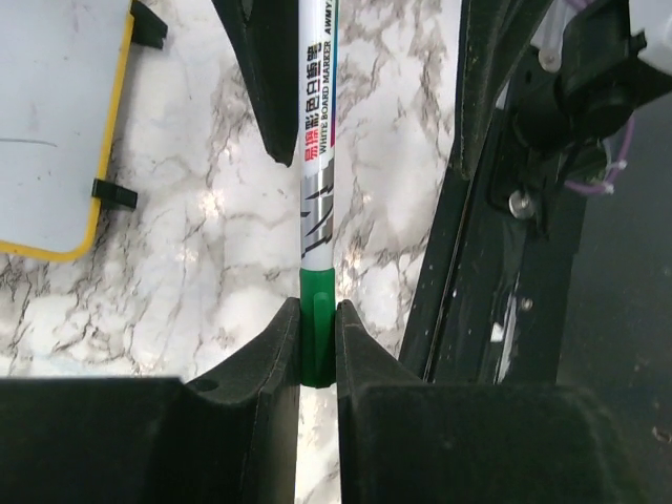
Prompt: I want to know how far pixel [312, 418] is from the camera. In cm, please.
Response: 32.0

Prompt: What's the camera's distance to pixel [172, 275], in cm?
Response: 31.0

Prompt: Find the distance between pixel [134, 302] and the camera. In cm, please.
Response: 30.0

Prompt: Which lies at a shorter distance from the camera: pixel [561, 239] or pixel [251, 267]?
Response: pixel [251, 267]

